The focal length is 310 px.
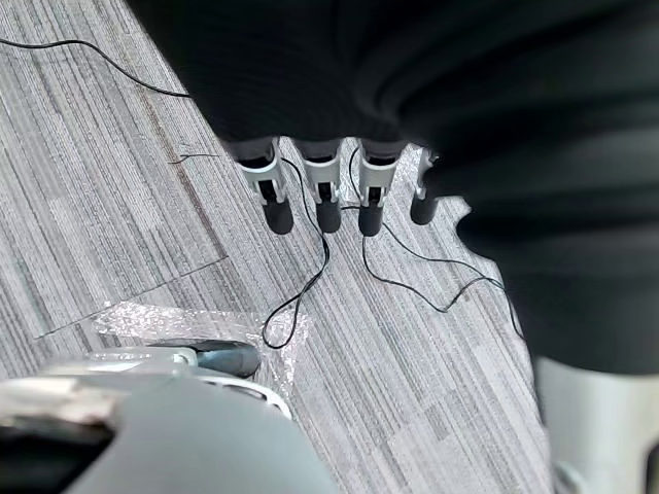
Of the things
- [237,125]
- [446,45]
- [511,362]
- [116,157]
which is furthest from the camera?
[511,362]

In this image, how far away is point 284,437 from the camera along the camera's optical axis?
147 mm

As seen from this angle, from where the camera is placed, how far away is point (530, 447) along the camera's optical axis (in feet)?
2.120

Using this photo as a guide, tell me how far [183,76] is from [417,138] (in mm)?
54

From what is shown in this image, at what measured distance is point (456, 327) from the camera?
65.4 cm

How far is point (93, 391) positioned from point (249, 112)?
0.128m

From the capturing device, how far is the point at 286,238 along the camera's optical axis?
60.4 cm

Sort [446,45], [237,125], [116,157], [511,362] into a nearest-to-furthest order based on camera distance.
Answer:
1. [446,45]
2. [237,125]
3. [116,157]
4. [511,362]

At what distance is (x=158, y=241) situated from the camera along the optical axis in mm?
541

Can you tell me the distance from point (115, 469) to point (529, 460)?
79.5 centimetres

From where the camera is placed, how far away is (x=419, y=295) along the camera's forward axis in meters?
0.650

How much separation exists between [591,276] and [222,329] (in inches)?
22.39

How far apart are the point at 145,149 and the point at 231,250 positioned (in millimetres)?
232

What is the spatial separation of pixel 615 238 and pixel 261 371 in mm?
578

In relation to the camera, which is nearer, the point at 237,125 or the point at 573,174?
the point at 573,174

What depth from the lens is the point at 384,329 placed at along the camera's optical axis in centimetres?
62.2

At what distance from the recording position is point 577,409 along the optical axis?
0.066m

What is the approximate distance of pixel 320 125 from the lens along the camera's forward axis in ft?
0.260

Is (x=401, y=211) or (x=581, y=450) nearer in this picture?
(x=581, y=450)

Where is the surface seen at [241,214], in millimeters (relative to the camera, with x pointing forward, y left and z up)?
(586, 182, 79)

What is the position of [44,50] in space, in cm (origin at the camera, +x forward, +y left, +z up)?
(54.3, 52.0, 36.4)

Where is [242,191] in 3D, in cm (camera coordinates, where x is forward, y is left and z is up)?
(59.0, 18.1, 12.2)

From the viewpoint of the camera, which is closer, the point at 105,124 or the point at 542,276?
the point at 542,276
